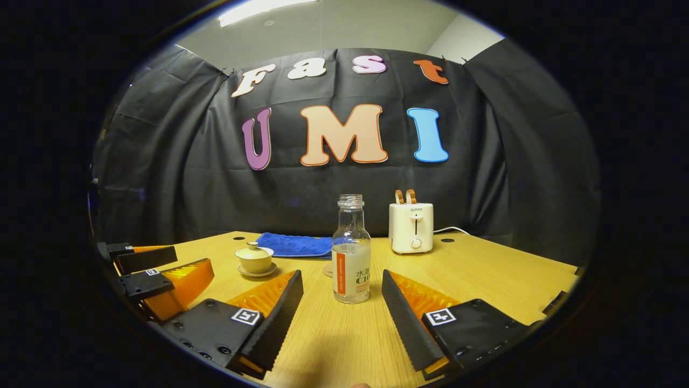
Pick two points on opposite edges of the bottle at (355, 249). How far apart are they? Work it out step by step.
Physical size ≈ 5.7 cm
Edge pixels: (332, 249), (370, 249)
Size in pixels = 370 - 332 = 38 px
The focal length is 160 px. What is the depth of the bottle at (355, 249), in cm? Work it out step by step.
Depth = focal length · physical size / size in pixels = 160 · 5.7 / 38 = 24.0 cm
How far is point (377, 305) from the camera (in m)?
0.221
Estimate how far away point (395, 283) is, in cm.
11.1
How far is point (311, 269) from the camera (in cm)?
37.4
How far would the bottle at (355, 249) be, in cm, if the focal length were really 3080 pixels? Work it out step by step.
Depth = focal length · physical size / size in pixels = 3080 · 5.7 / 38 = 462.0 cm
